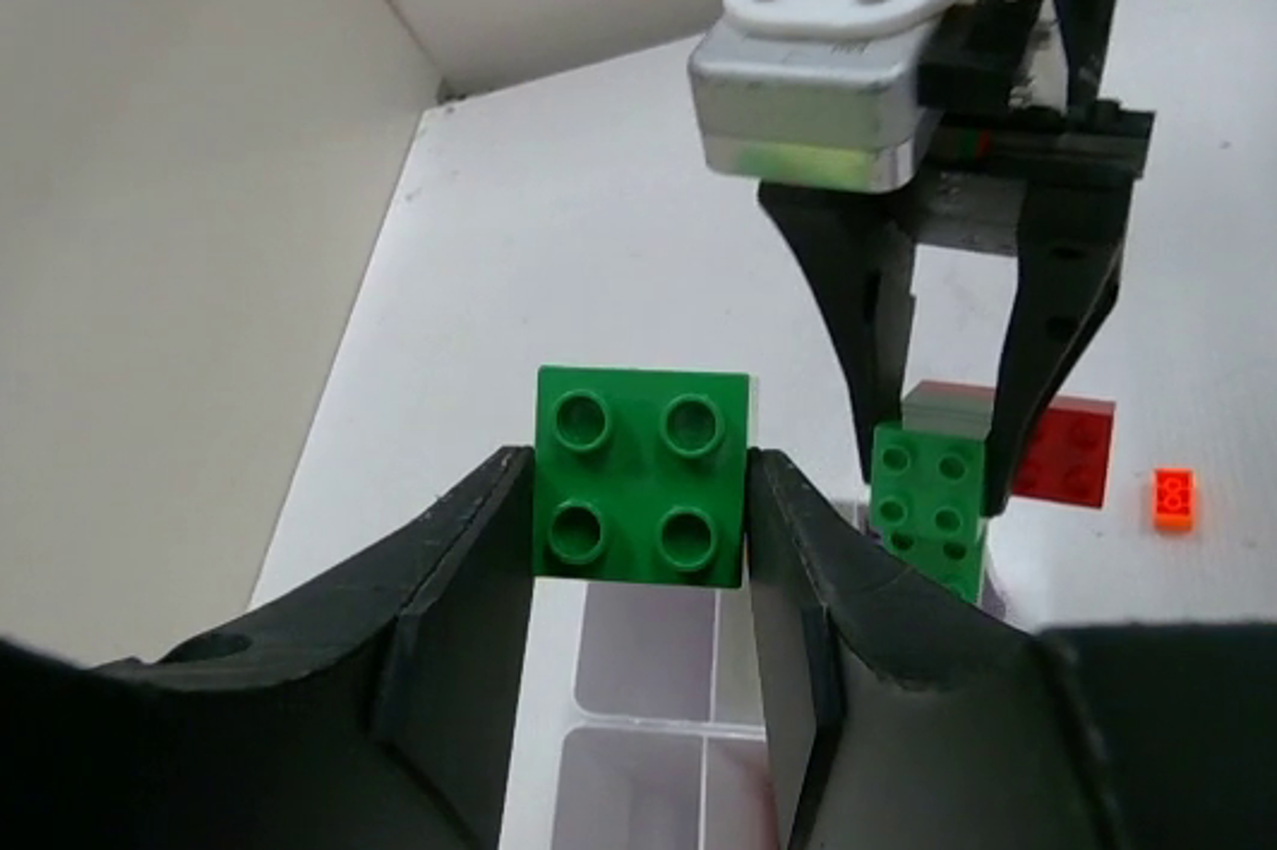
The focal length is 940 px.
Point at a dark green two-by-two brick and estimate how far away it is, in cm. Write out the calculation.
Location: (637, 447)
Endpoints: (634, 582), (645, 371)
Apparent size = sqrt((645 - 634)^2 + (582 - 371)^2) = 211 px
Physical size: about 3.1 cm
Depth = focal length * physical size / apparent size = 940 * 3.1 / 211 = 13.8 cm
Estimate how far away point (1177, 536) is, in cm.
41.9
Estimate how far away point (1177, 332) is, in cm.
47.1
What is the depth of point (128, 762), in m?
0.045
